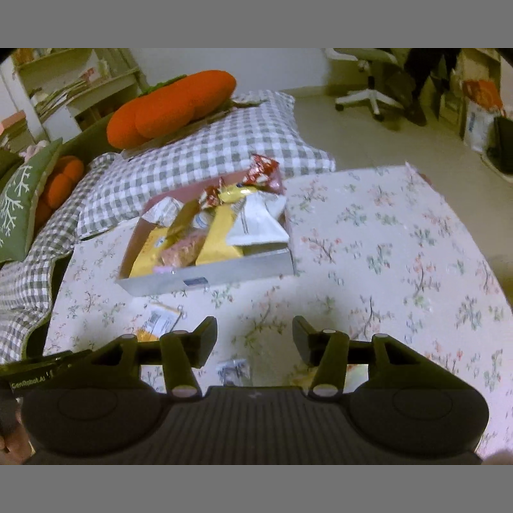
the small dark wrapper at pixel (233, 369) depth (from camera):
0.234 m
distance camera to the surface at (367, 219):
0.315 m
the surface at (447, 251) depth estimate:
0.250 m
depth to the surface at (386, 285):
0.250 m
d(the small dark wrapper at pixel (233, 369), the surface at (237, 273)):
0.112 m
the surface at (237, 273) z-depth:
0.286 m
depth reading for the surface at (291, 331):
0.248 m
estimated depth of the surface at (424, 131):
1.046 m
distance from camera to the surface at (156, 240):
0.334 m
